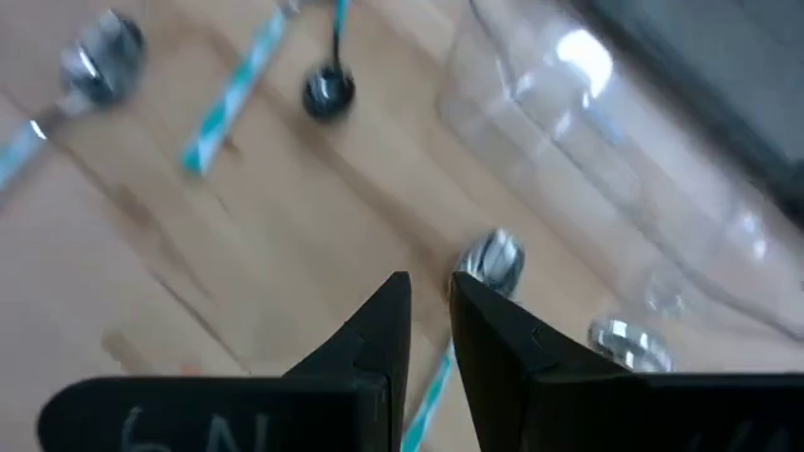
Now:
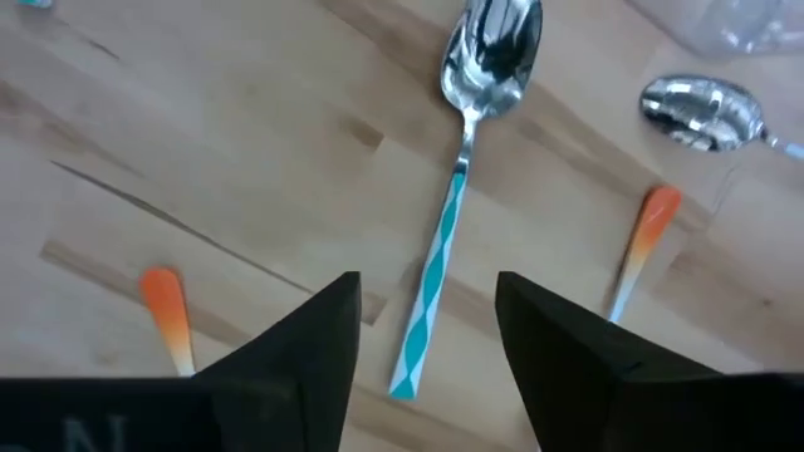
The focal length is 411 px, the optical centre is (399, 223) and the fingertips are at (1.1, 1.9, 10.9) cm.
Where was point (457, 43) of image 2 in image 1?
[464, 264]
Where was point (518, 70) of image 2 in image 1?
[501, 288]
